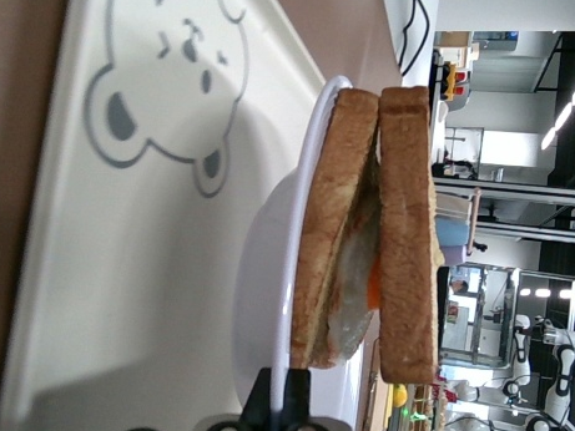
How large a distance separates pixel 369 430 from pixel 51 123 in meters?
0.916

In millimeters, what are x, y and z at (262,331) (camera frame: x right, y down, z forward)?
(-9, 41, 169)

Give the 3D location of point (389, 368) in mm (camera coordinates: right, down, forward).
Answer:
(32, 47, 146)

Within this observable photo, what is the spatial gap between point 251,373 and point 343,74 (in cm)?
35.7

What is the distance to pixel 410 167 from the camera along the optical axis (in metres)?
0.178

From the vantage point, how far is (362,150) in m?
0.189

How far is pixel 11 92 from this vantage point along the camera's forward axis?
0.444 feet

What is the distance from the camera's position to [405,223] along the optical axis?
0.544 ft

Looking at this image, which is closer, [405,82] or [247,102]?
[247,102]

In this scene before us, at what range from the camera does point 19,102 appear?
138 mm

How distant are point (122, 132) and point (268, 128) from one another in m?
0.138

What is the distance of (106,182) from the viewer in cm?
17.0

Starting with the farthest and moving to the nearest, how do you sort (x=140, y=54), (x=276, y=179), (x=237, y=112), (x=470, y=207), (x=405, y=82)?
(x=470, y=207) → (x=405, y=82) → (x=276, y=179) → (x=237, y=112) → (x=140, y=54)

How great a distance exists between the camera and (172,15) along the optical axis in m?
0.197

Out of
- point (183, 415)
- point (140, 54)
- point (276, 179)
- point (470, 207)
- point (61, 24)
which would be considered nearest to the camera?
point (61, 24)

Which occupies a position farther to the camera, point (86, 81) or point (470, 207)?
point (470, 207)

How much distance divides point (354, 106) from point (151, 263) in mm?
105

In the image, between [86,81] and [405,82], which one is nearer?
[86,81]

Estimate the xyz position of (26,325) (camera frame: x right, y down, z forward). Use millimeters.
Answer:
(-76, 32, 143)

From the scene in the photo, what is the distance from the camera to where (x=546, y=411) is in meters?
2.214

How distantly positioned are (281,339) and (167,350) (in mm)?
94

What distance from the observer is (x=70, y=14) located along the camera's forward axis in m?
0.149

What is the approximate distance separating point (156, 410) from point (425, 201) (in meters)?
0.147
